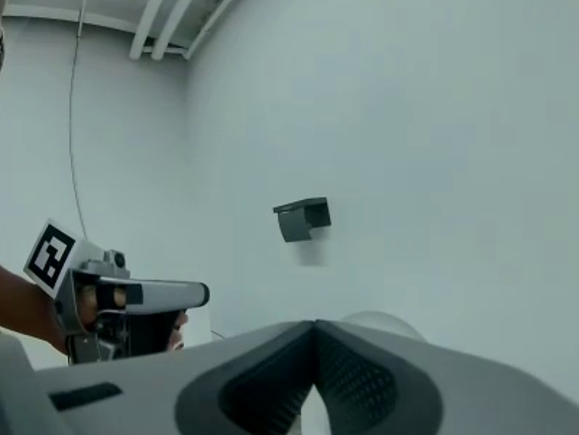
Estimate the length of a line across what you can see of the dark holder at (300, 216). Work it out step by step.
Actual span ≈ 17.4 cm
Edge pixels: (280, 226), (329, 214)
Span in the image = √((329 - 280)² + (226 - 214)²) = 50 px
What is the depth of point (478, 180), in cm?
45.5
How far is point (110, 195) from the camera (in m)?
1.051
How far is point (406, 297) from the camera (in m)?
0.591
